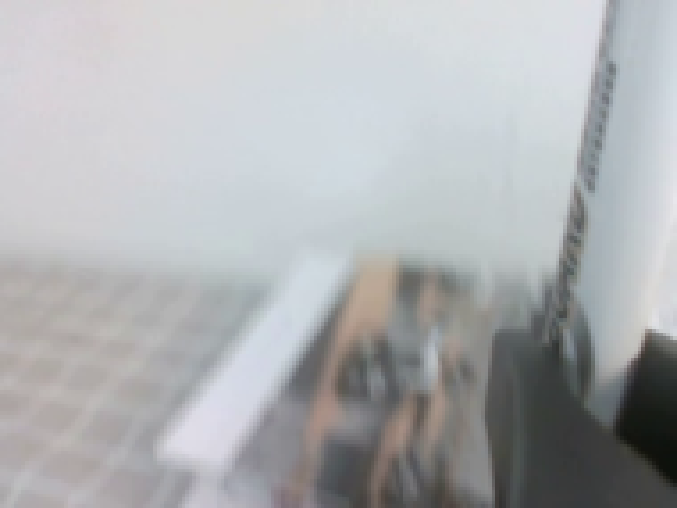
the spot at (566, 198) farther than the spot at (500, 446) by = 368 millimetres
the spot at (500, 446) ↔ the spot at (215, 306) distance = 500 millimetres
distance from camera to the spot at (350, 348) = 414 millimetres
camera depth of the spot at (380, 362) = 399 millimetres
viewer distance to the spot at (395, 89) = 470 millimetres
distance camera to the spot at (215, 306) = 587 millimetres
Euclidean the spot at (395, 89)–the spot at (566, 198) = 149 millimetres
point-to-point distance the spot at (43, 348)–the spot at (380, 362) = 333 millimetres
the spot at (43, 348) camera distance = 571 millimetres
